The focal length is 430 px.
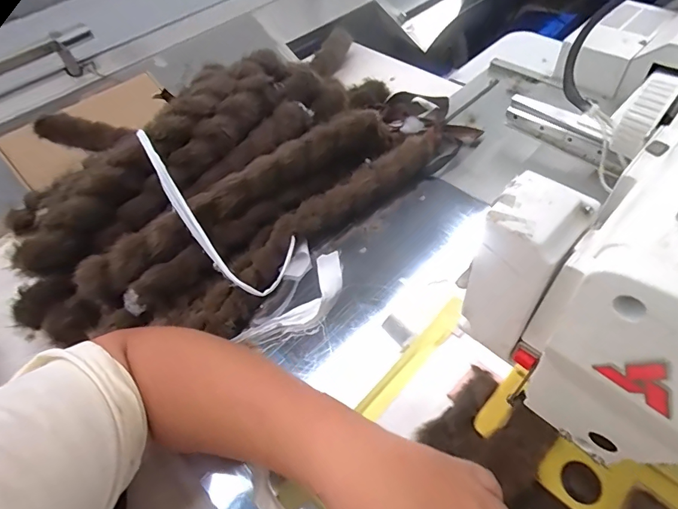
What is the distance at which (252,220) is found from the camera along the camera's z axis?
0.508 m

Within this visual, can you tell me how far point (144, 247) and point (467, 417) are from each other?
366 millimetres

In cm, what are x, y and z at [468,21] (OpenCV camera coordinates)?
(36.6, -65.7, 119.8)

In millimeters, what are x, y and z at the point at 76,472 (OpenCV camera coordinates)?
(-166, 138, 271)

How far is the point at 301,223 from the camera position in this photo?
1.719ft

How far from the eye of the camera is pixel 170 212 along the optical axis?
1.543 ft

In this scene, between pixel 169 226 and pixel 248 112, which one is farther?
pixel 248 112

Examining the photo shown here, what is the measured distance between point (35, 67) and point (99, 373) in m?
0.962

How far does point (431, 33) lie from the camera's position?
128.4cm

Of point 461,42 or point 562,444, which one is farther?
point 461,42

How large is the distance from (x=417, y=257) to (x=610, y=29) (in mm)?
517

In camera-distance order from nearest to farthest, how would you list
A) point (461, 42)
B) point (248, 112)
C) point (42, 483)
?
point (42, 483)
point (248, 112)
point (461, 42)

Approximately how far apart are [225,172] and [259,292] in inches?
6.15

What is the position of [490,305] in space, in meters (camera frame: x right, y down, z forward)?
(0.098, 0.033, 0.276)

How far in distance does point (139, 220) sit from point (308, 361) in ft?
0.835

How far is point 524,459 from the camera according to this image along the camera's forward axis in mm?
342

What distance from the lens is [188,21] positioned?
1128 millimetres

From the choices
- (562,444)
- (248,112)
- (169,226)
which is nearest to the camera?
(562,444)

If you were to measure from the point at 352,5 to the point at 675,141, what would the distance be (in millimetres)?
1176

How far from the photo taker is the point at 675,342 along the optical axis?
0.187 m

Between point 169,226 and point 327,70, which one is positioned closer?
point 169,226

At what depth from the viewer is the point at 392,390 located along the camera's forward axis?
0.423m

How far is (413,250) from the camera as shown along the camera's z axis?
0.526 metres
